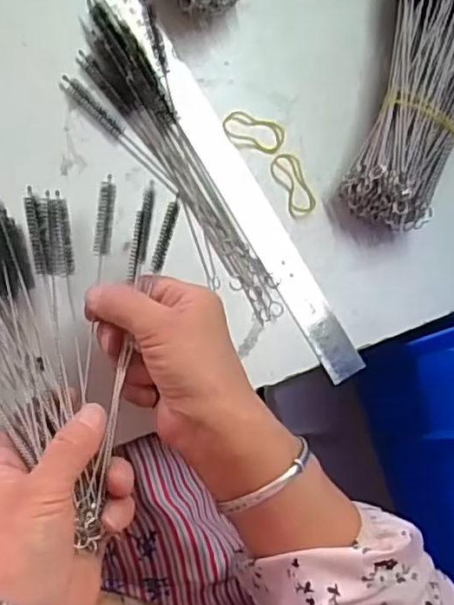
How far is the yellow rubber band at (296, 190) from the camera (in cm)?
43.1
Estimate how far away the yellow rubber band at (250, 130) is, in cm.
42.9
